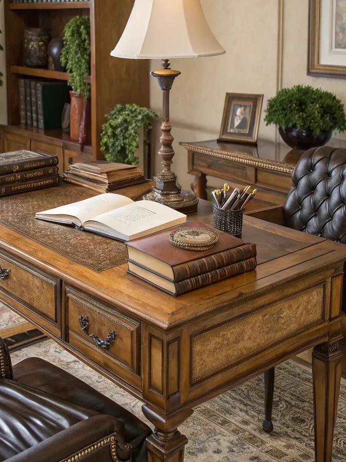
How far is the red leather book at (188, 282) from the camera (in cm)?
162.9
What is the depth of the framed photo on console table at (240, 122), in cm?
349.2
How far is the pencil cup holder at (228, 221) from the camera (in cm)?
194.4
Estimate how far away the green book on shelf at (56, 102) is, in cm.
481.6
